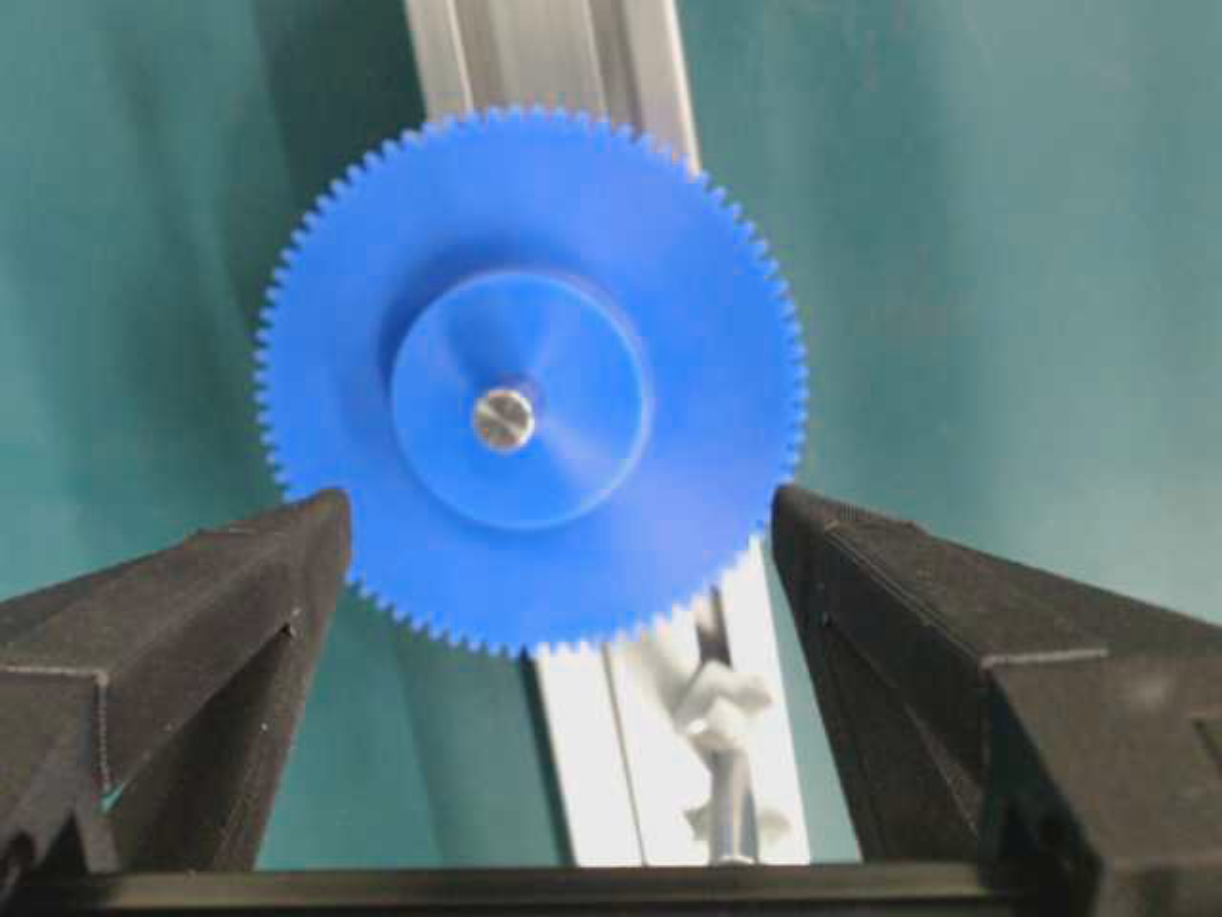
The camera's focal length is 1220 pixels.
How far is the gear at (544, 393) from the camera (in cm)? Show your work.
Real size ≈ 12.2 cm
Opposite edges: (363, 160), (699, 591)
Apparent size = √((699 − 363)² + (591 − 160)²) = 546 px
Depth = focal length × real size ÷ apparent size = 1220 × 12.2 ÷ 546 = 27.3 cm
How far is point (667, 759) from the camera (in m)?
0.313
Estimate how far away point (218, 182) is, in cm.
32.4
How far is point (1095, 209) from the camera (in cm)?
30.4
